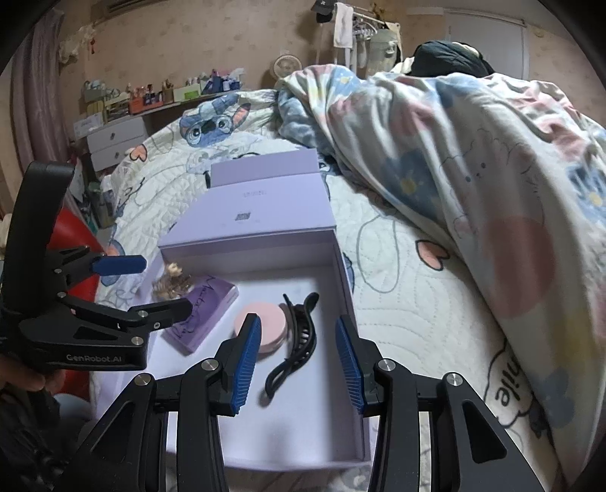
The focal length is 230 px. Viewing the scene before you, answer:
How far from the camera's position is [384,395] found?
6.6cm

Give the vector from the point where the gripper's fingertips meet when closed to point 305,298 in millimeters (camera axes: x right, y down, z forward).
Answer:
(6, 6, 123)

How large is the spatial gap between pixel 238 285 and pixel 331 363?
0.143 m

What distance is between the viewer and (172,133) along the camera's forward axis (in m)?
0.542

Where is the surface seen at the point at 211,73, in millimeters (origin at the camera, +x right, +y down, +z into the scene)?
(-642, -1366, 1231)

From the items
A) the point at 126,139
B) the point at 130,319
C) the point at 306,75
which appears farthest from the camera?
the point at 126,139

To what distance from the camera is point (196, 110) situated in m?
0.560

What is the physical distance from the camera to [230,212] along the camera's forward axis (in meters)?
0.305

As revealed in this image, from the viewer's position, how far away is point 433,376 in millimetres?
178

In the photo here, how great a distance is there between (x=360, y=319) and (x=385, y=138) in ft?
1.061

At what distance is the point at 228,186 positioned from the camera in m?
0.423

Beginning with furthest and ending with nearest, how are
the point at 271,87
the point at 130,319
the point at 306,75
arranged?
the point at 271,87 → the point at 306,75 → the point at 130,319

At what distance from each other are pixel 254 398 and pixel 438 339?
0.190 meters

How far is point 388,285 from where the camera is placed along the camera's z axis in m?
0.253

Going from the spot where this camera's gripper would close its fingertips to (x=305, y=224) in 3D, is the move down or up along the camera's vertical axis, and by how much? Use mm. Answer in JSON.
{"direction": "up", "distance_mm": 74}

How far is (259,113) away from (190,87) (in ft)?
3.309

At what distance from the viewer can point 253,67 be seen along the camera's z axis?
4.387 feet

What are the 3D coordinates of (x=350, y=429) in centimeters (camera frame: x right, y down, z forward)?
(4.2, 13.8, 14.9)

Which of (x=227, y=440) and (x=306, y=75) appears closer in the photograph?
(x=227, y=440)

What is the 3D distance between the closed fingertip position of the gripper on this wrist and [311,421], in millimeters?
103

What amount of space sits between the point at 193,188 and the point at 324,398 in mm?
450

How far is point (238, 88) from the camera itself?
3.887 ft

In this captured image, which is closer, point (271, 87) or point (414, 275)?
point (414, 275)

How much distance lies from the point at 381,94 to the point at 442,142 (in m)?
0.206

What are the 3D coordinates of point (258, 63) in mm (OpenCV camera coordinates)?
(-314, -1516, 1318)

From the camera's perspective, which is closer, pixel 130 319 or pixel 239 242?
pixel 130 319

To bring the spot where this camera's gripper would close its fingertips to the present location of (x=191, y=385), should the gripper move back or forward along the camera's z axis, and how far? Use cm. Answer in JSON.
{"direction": "back", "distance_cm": 6.6}
